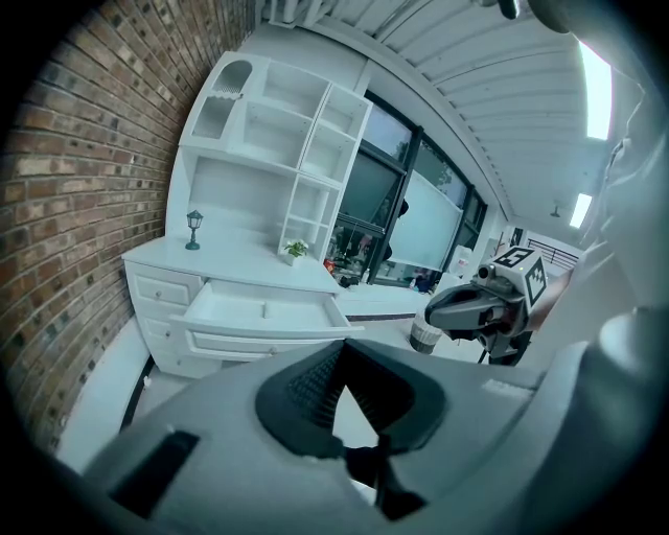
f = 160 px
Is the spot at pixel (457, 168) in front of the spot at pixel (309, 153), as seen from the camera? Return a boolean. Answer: False
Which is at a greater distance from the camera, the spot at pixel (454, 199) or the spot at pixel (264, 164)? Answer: spot at pixel (454, 199)
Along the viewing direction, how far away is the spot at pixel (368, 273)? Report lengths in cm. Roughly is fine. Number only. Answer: 196
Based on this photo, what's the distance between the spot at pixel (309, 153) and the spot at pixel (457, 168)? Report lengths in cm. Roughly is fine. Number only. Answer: 254
